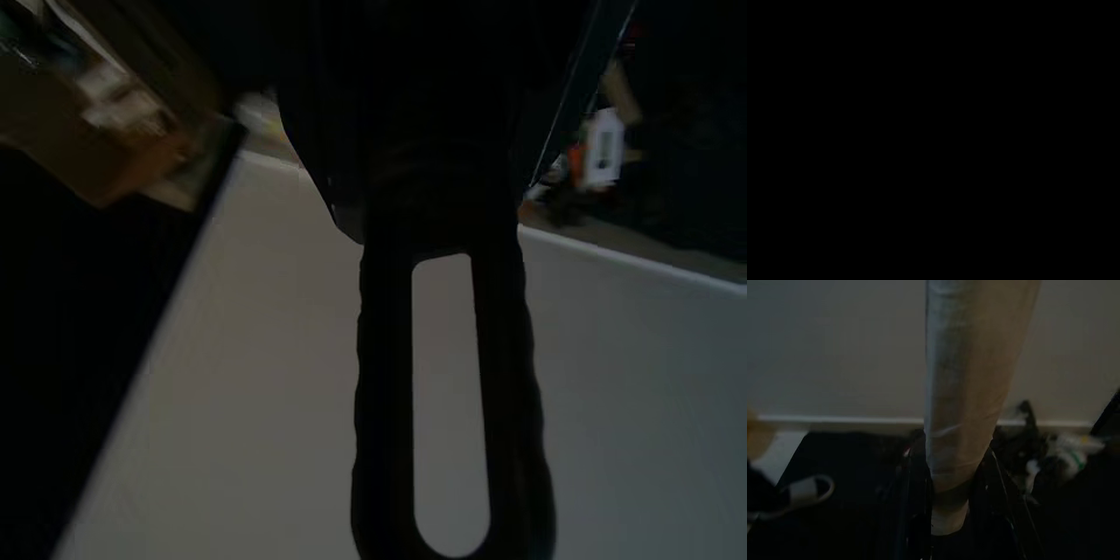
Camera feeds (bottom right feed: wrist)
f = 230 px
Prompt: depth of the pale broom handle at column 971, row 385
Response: 5.6cm

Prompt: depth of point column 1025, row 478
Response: 51.5cm

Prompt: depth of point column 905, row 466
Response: 7.2cm

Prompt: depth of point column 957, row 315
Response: 5.2cm

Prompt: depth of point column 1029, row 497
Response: 48.8cm

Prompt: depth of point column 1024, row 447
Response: 54.4cm

